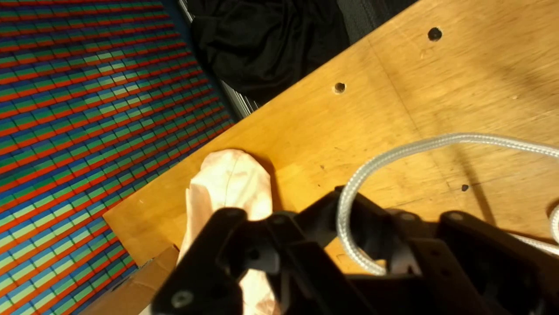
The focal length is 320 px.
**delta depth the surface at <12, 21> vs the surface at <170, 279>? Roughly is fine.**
approximately 78 centimeters

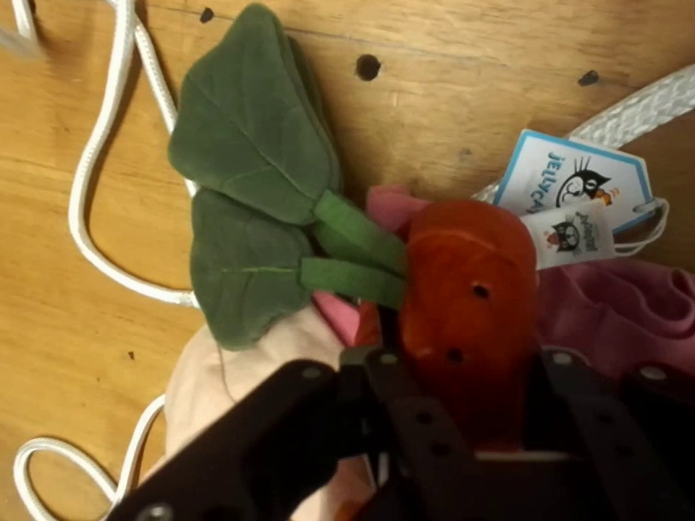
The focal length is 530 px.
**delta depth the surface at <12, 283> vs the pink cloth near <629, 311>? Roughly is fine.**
approximately 11 centimeters

